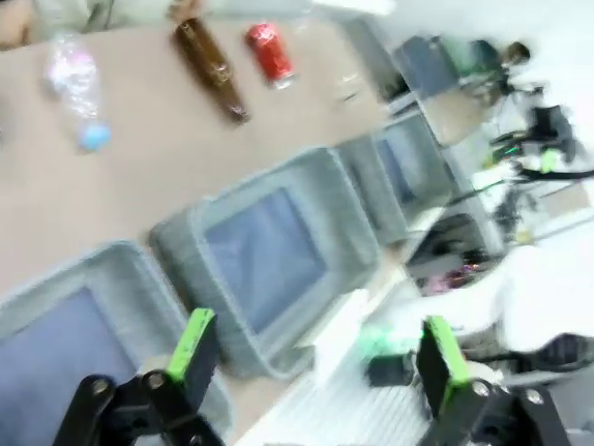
Estimate the distance that separates the spot at <160, 246> and the spot at <17, 54>.
Options: 334 mm | 227 mm
=> 334 mm
From the camera's point of view, which is nearer: the spot at <551, 24> or the spot at <17, 54>?
Options: the spot at <17, 54> | the spot at <551, 24>
=> the spot at <17, 54>
160 mm: is the spot at <160, 246> farther than that from the camera?
Options: Yes | No
=> Yes
Give me the depth of the spot at <418, 121>.
Options: 854 mm | 195 mm | 408 mm
=> 854 mm
